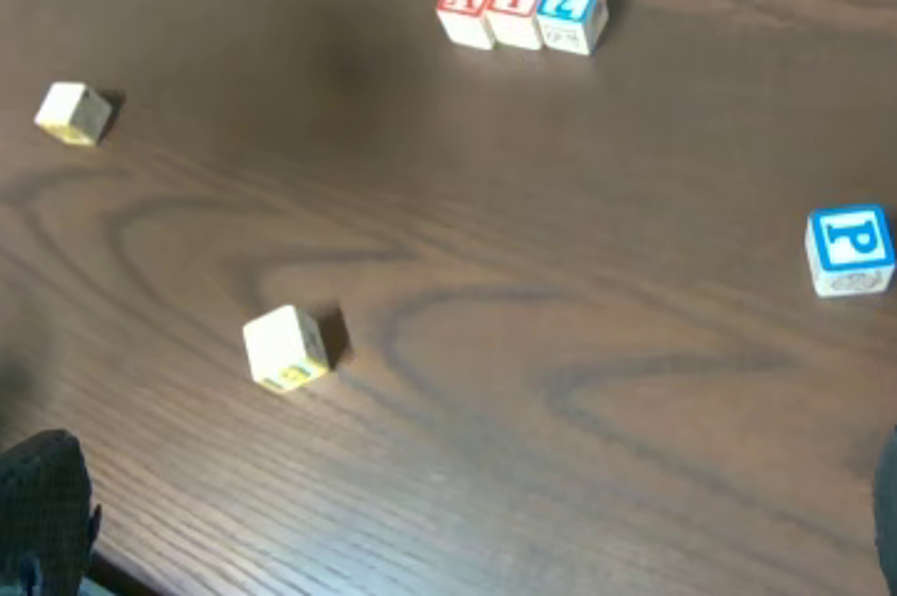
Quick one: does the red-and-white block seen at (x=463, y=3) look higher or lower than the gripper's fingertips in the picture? Higher.
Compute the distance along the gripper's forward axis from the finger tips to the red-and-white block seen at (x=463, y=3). 15.8 in.
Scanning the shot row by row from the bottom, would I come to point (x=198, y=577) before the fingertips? Yes.
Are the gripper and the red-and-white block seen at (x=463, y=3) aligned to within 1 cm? No.
